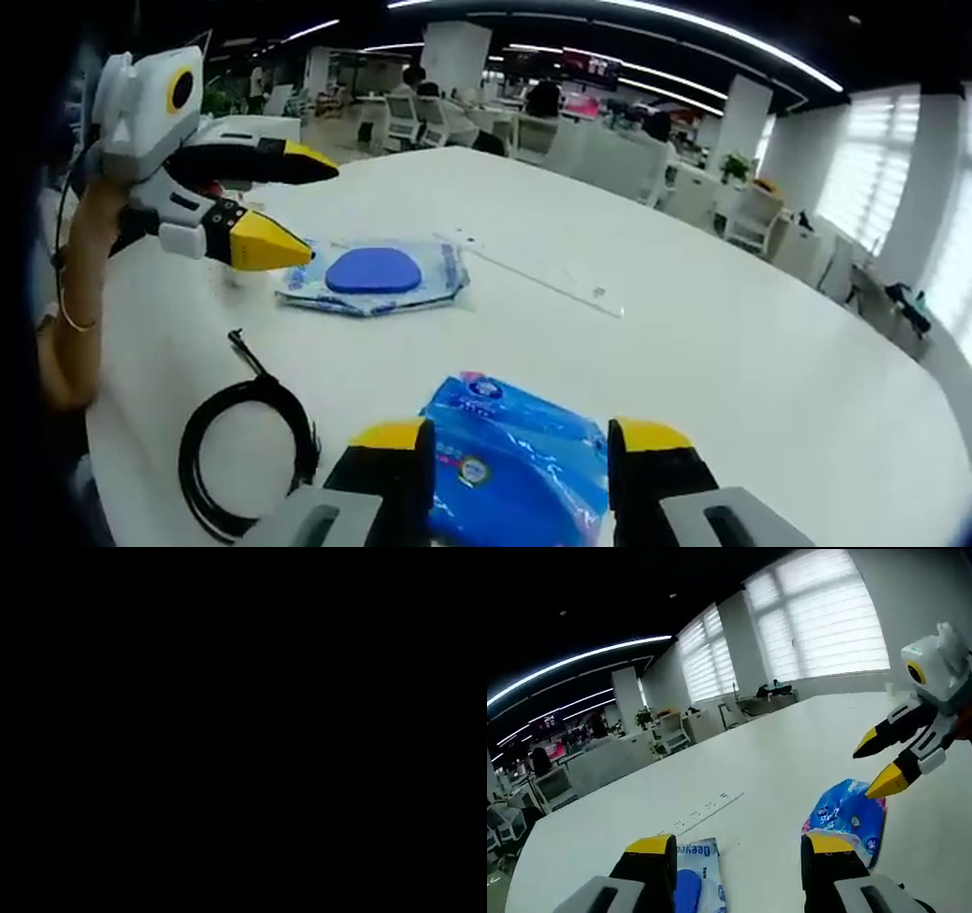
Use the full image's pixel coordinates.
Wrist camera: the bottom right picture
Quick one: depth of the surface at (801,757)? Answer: around 53.7 cm
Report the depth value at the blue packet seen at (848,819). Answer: around 19.4 cm
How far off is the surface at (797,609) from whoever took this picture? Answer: around 206.8 cm
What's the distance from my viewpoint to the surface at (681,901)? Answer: around 17.0 cm
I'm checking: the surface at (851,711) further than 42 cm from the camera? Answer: yes
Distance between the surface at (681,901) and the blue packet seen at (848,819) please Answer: around 23.3 cm
